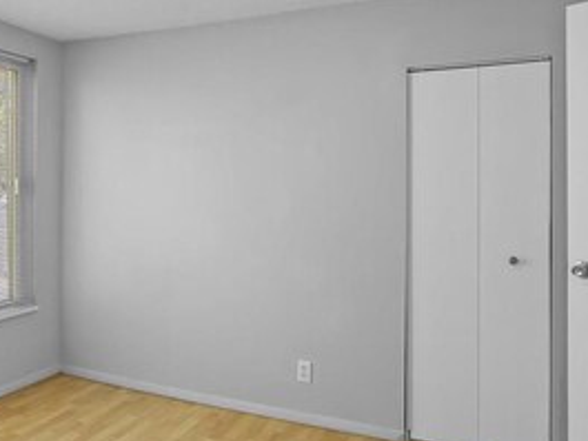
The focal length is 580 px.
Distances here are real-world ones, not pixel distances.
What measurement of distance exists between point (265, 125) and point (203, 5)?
2.77 feet

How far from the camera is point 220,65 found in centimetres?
379

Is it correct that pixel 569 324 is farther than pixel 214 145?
No

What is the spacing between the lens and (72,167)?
4.16 m

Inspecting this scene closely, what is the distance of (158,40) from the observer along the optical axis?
12.8 feet

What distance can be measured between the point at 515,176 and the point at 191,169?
193 centimetres

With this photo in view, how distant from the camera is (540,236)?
10.9 ft

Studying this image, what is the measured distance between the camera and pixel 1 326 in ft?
11.9

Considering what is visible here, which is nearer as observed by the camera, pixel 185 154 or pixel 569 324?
pixel 569 324

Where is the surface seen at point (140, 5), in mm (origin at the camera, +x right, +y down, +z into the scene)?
(-942, -1312, 3332)

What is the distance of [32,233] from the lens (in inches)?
155

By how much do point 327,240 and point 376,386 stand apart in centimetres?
88

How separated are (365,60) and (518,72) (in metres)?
0.80

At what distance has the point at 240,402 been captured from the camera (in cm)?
383

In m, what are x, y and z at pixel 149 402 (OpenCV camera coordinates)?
(-0.99, 1.21, 3.82)

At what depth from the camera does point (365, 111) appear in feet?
11.7

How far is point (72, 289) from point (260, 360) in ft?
5.06

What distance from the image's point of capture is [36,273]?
3.97 metres

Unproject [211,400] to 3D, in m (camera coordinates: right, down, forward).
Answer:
(-0.58, 1.18, 3.88)

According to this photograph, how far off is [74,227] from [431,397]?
2.65 m
